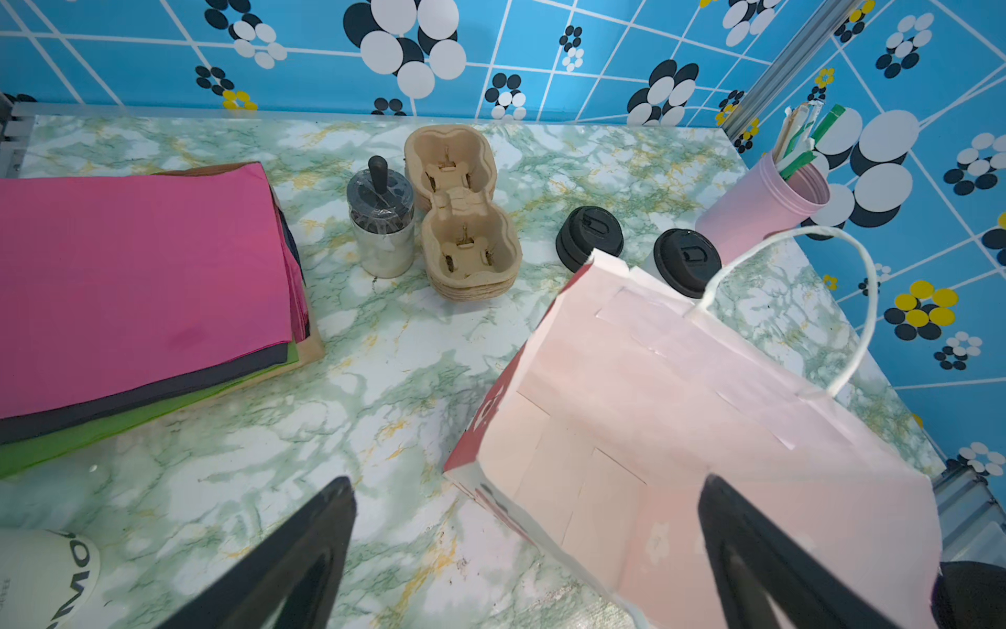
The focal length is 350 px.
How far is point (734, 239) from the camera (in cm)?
56.8
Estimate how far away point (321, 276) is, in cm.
40.7
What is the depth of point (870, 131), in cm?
63.1
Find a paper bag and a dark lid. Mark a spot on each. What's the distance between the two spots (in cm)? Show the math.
Paper bag: pixel (637, 400), depth ≈ 29.0 cm
Dark lid: pixel (592, 230), depth ≈ 48.4 cm
Offset in the image plane ≈ 16.2 cm
Depth offset = 48.4 − 29.0 = 19.4 cm
Distance = √(offset in the image plane² + depth offset²) = √(16.2² + 19.4²) = 25.3 cm
